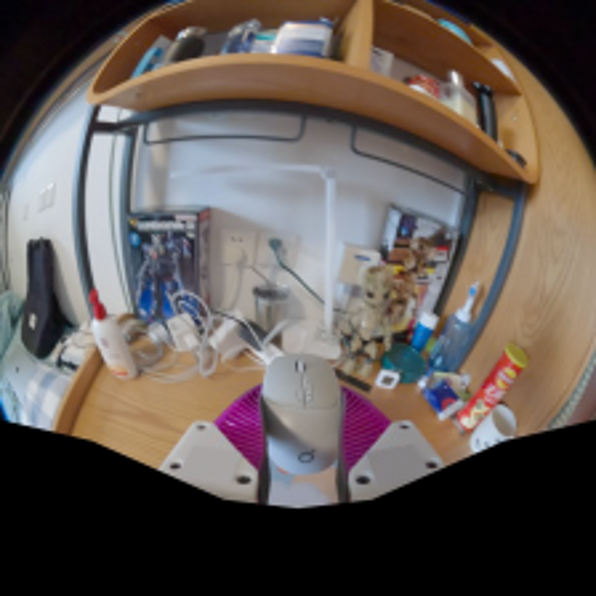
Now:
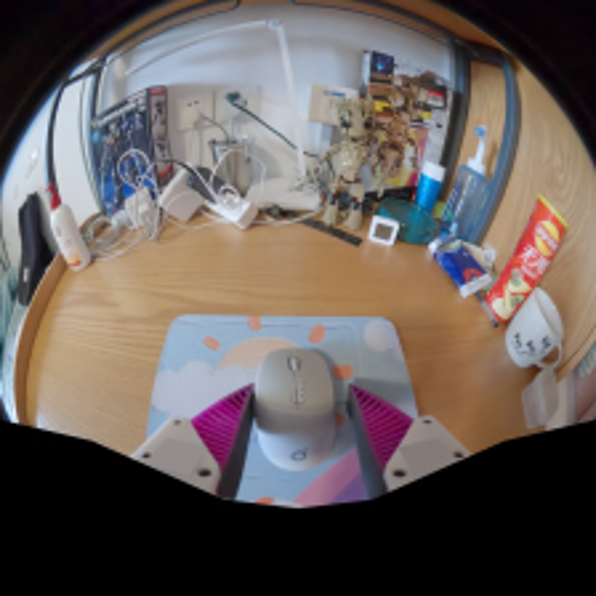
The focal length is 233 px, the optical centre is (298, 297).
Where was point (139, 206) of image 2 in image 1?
[185, 335]
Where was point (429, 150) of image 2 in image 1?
[427, 300]
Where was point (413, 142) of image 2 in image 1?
[416, 296]
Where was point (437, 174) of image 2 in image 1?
[431, 323]
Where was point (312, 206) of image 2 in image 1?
[334, 356]
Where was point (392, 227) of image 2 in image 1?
[394, 378]
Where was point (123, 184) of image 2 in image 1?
[163, 301]
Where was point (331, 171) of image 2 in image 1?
[351, 329]
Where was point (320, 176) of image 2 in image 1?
[342, 331]
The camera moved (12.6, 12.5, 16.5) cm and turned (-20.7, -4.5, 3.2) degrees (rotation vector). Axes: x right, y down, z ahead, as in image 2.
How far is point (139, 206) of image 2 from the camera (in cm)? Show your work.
Match in image 1: (185, 335)
Lens distortion: too large to triangulate
Estimated depth ≈ 43.1 cm
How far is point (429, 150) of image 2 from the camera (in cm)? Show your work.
Match in image 1: (427, 300)
Lens distortion: too large to triangulate
Estimated depth ≈ 42.7 cm
